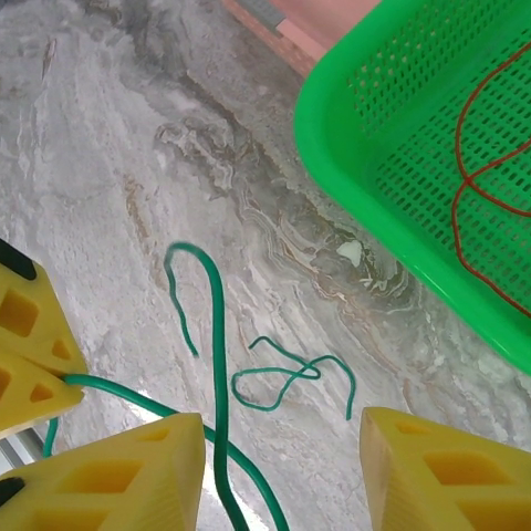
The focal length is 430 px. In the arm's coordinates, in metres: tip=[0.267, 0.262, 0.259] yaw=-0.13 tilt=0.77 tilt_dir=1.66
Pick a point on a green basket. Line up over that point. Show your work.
Green basket: at (379, 105)
Where the gripper would land: (351, 409)
Gap right in the image ≈ 0.041 m
Gap up in the image ≈ 0.221 m
Image right, in the arm's axes = (cos(yaw), sin(yaw)) = (cos(-0.13), sin(-0.13)) = (0.992, -0.130)
Image up, in the arm's axes = (-sin(yaw), cos(yaw)) = (0.130, 0.992)
Move = gap right × image right + gap up × image up = 0.041 × (0.992, -0.130) + 0.221 × (0.130, 0.992) = (0.069, 0.214) m
New position = tip + move = (0.267, 0.262) + (0.069, 0.214) = (0.336, 0.476) m
Distance to move = √(0.069² + 0.214²) = 0.225 m
Lined up to begin with (within 0.02 m)? 0.225 ≥ 0.02, so no
